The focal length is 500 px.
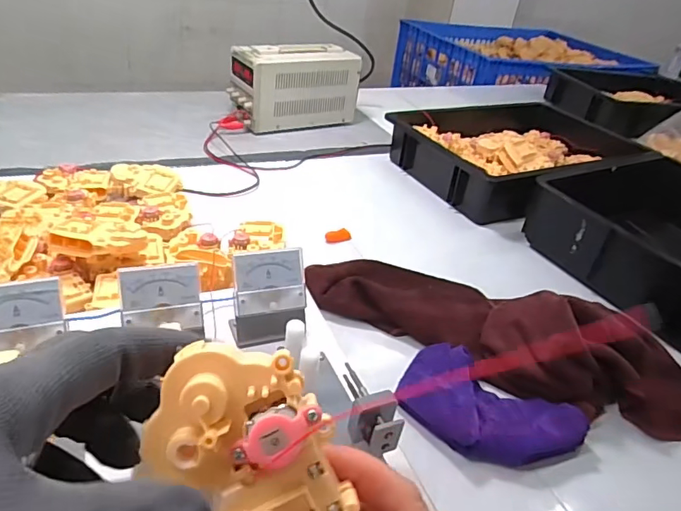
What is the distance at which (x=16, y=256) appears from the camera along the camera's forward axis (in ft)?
1.725

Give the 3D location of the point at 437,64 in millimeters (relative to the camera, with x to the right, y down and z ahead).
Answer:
(362, -713, 1864)

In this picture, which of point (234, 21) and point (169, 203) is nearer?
point (169, 203)

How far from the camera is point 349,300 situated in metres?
0.591

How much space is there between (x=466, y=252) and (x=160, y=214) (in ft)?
1.517

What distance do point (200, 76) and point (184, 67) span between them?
77 millimetres

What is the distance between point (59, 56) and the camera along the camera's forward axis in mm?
2086

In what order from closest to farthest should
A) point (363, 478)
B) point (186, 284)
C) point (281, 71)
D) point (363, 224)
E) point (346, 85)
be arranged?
point (363, 478) < point (186, 284) < point (363, 224) < point (281, 71) < point (346, 85)

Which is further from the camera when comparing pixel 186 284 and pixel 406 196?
pixel 406 196

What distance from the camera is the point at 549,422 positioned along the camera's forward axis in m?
0.479

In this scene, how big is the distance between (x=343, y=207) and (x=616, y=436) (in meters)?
0.505

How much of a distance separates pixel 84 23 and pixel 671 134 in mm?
2140

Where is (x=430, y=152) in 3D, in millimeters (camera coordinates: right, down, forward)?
(165, -188, 912)

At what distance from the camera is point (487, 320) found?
572 millimetres

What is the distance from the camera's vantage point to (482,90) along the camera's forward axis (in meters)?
1.664

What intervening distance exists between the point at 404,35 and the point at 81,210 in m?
1.680

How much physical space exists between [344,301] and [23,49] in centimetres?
216.6

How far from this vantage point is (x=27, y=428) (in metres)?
0.150

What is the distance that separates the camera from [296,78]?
1.014 metres

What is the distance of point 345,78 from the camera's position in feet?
3.545

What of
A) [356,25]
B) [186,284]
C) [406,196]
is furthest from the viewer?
[356,25]

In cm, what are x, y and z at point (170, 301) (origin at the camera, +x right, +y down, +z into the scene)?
(-14.0, 3.8, 40.5)

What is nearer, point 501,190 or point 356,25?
point 501,190
